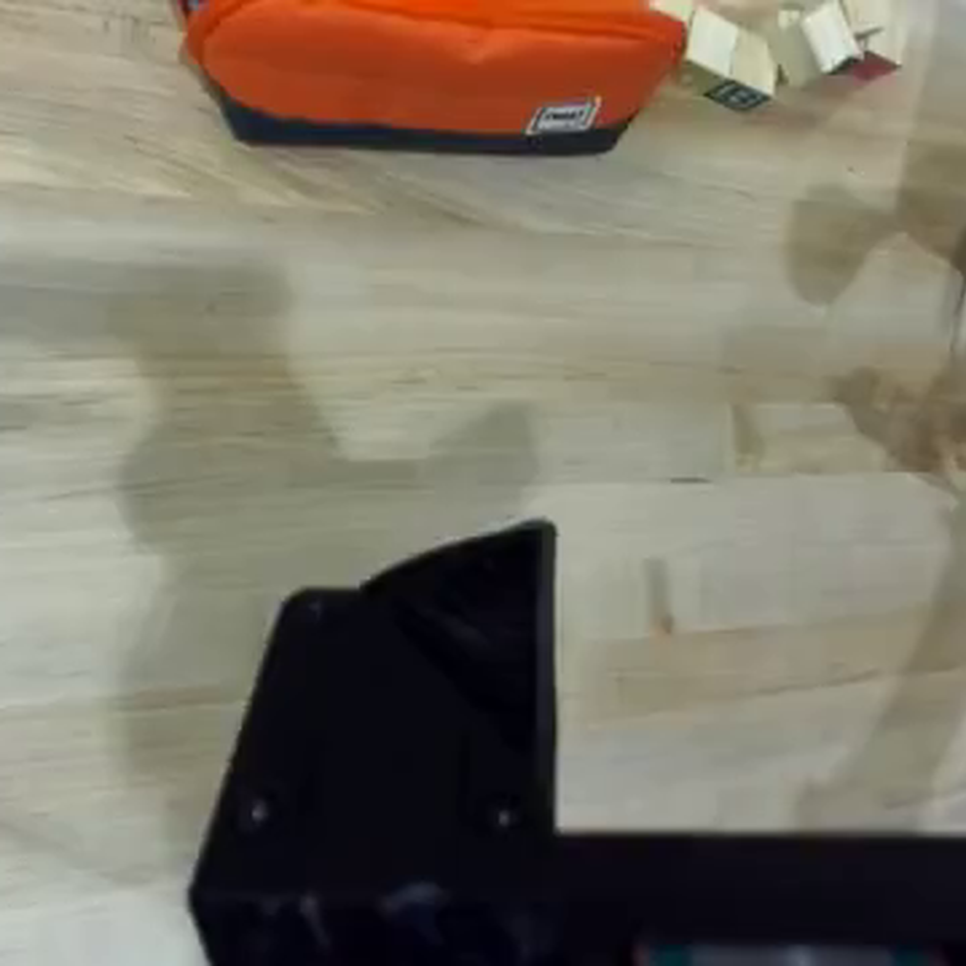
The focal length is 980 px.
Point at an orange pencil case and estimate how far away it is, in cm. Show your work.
Position in the image: (430, 76)
Edge pixels: (207, 76), (664, 76)
Size in the image = 664 - 207 = 457 px
Actual size ≈ 21.4 cm
Distance = focal length × actual size / size in the image = 980 × 21.4 / 457 = 45.9 cm
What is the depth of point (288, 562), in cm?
48.2
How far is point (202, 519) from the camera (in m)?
0.46
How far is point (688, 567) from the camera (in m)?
0.58
